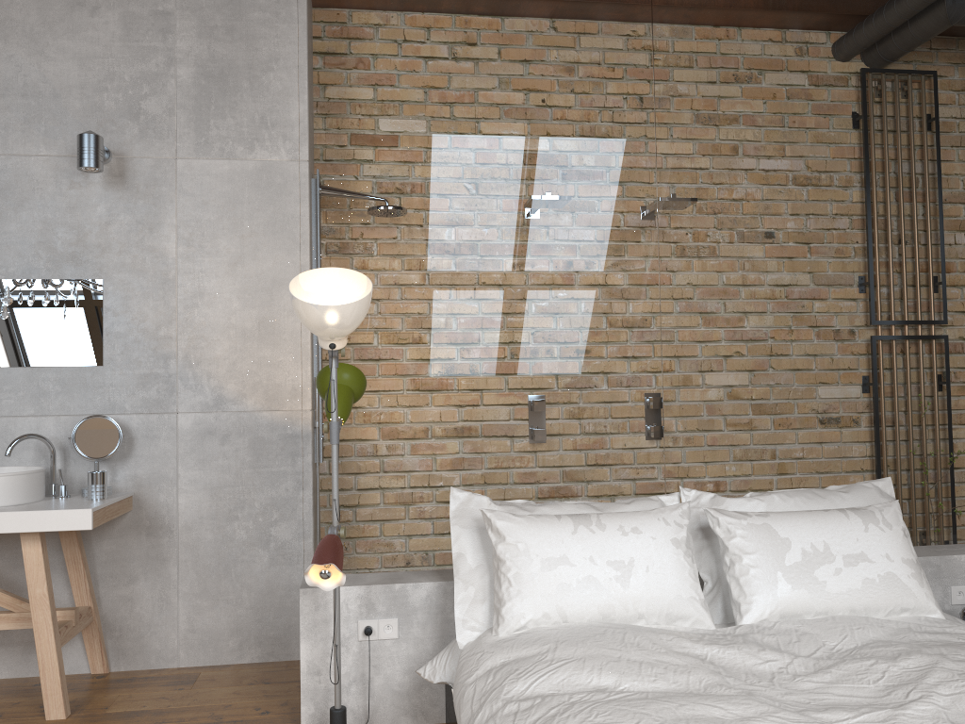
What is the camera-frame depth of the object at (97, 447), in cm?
351.2
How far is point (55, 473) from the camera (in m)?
3.393
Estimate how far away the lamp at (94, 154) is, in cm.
356.6
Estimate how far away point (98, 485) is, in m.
3.318
